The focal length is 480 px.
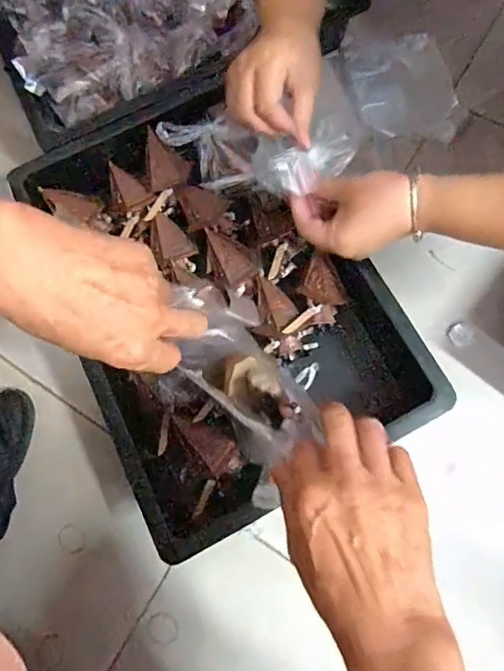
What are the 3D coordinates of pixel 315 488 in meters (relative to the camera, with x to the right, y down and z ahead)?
(0.037, 0.089, 0.303)

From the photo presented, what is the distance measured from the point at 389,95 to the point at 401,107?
0.083 feet

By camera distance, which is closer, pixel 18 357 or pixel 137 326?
pixel 137 326

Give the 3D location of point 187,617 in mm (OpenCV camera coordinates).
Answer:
(-68, 290, 546)

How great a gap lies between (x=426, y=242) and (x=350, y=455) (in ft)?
1.228

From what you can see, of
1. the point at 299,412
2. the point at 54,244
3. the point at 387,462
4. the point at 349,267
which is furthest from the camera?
the point at 349,267

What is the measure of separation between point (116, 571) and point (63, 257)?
16.33 inches

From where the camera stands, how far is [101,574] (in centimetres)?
54.8

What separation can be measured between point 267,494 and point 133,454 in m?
0.166

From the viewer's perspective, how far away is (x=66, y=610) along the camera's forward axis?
1.756 ft

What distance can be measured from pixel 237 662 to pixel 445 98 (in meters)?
0.699

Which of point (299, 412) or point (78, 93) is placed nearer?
point (299, 412)

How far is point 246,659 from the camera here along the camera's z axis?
0.530m

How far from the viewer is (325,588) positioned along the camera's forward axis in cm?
29.7

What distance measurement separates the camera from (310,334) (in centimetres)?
55.9

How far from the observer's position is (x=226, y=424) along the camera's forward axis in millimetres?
514

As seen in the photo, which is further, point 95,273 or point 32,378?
point 32,378

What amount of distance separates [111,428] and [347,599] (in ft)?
1.031

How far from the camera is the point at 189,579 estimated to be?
55.2 cm

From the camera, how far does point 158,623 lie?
54.3 cm

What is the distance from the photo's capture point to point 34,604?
0.531 m

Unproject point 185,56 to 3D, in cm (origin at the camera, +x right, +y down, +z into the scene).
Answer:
(-8.5, -35.4, 56.4)

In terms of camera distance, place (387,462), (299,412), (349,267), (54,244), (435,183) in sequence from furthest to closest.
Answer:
1. (349,267)
2. (299,412)
3. (435,183)
4. (387,462)
5. (54,244)
